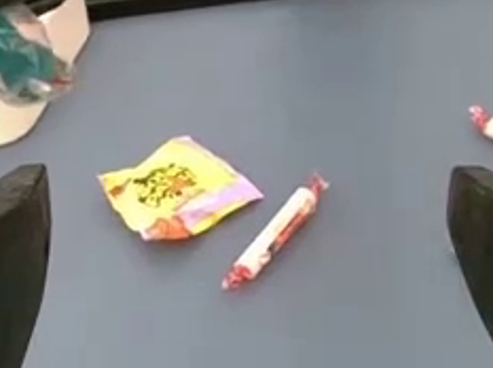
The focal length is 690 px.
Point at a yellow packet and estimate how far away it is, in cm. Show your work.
Location: (172, 195)
Endpoints: (123, 218), (227, 165)
Apparent size = sqrt((227 - 123)^2 + (218 - 165)^2) = 117 px
True size: about 7.2 cm
Depth = focal length * true size / apparent size = 690 * 7.2 / 117 = 42.5 cm
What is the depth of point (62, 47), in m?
0.57
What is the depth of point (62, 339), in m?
0.35
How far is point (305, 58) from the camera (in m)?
0.52
